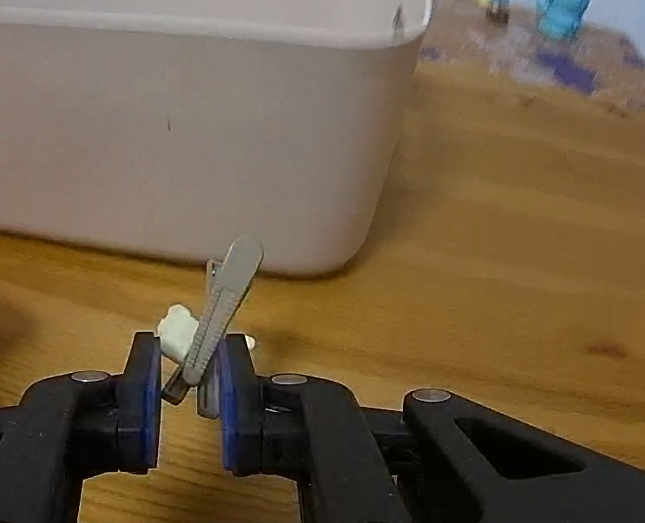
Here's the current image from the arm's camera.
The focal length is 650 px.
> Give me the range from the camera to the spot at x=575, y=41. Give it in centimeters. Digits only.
59.5
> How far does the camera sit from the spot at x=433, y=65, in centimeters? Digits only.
49.0
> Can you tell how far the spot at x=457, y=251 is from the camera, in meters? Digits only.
0.325
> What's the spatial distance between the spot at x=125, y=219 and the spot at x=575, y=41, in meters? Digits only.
0.522
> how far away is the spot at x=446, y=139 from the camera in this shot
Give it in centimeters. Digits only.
40.6
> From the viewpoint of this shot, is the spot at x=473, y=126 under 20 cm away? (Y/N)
N
